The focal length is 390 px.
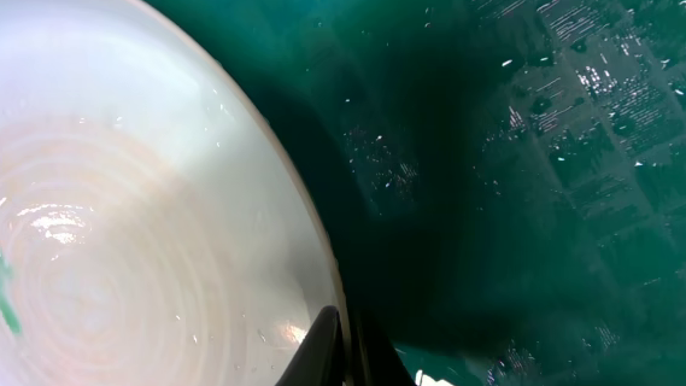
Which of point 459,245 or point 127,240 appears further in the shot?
point 127,240

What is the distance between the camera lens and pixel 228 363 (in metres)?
0.111

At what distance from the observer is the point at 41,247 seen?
12.2cm

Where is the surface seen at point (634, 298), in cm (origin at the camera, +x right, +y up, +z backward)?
(6.4, -2.3, -8.5)

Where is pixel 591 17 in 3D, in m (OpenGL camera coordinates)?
(0.051, 0.036, -0.078)

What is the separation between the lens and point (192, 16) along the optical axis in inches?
3.89

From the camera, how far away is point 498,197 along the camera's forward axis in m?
0.089

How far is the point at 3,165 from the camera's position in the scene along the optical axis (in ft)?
0.393

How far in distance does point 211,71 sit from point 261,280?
0.055 metres

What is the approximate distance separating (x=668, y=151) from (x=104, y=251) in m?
0.145

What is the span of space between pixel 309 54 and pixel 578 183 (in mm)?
68

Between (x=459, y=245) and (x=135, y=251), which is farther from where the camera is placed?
(x=135, y=251)

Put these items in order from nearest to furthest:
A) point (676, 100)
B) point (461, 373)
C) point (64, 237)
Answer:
1. point (676, 100)
2. point (461, 373)
3. point (64, 237)

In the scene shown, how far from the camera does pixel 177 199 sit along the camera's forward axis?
0.107 metres

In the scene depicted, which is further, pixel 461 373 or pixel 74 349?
pixel 74 349

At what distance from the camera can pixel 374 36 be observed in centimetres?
8.9

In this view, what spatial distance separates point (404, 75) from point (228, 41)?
0.045 m

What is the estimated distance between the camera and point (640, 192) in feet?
0.267

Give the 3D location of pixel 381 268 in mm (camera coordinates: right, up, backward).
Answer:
(10, -19, -99)

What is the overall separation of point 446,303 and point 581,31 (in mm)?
67

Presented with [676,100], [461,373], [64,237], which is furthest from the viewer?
[64,237]

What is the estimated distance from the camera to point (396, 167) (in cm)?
9.3

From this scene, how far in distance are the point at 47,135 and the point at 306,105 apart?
0.080 metres
